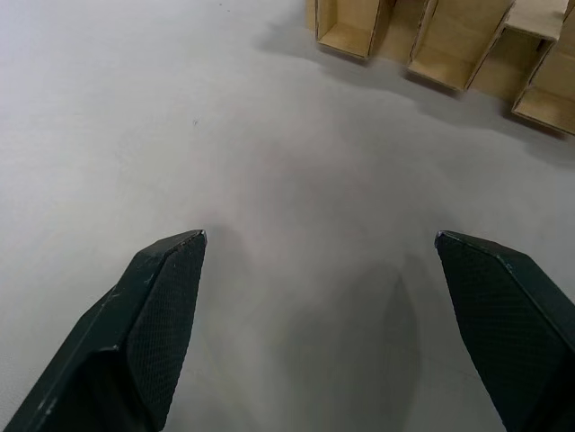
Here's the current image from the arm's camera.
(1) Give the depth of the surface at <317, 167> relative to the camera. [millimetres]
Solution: about 128 mm
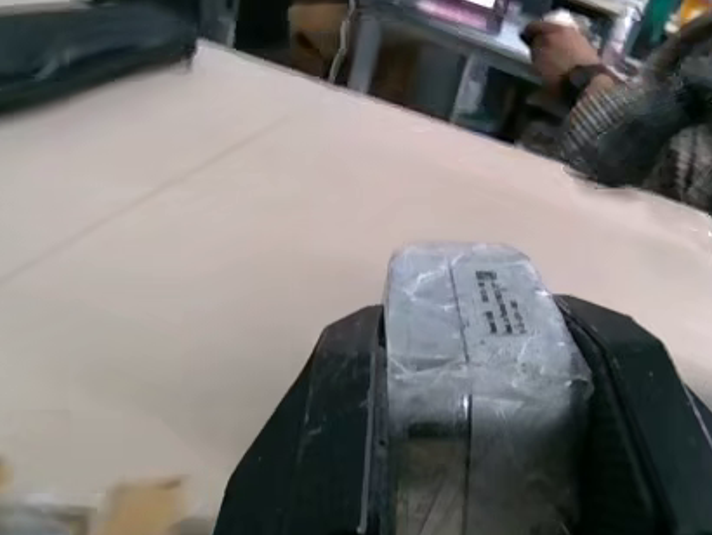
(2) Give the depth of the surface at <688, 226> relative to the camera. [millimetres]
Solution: about 592 mm
